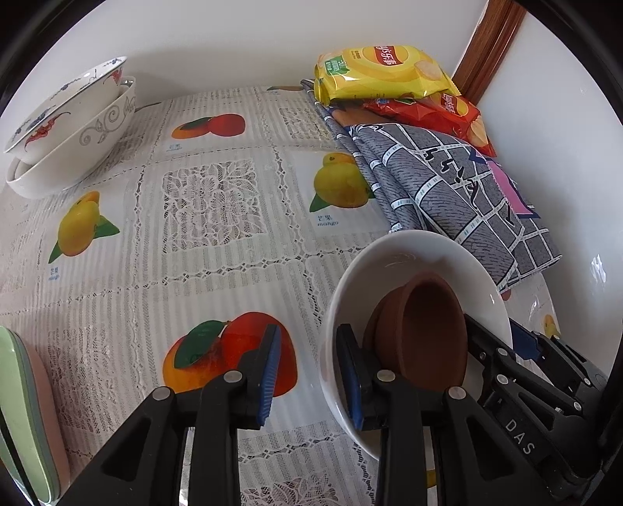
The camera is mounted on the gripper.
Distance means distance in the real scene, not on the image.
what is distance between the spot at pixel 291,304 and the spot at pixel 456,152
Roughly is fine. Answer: roughly 234 mm
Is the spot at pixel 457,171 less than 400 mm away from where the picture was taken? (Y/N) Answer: Y
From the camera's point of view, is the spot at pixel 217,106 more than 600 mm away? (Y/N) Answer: N
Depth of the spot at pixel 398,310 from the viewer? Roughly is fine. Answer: roughly 96 mm
